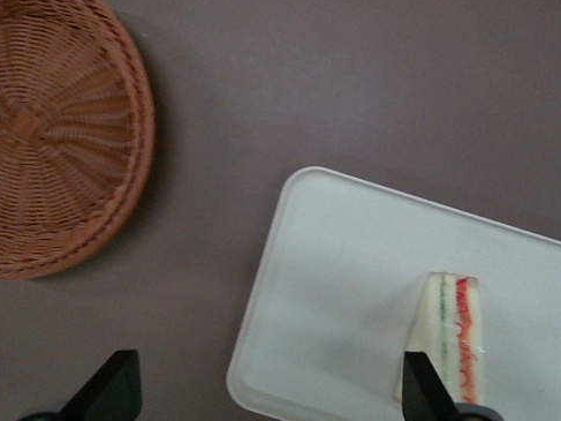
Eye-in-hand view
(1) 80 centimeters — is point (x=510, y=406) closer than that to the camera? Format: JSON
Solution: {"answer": true}
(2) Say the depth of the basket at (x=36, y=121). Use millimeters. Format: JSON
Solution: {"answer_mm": 464}
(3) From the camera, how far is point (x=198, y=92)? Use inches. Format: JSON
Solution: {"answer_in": 18.1}
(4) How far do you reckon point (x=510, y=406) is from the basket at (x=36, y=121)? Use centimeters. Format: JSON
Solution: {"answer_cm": 56.6}
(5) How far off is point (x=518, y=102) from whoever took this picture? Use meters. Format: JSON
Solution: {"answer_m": 0.424}
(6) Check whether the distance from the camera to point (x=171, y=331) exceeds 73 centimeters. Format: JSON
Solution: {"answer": false}
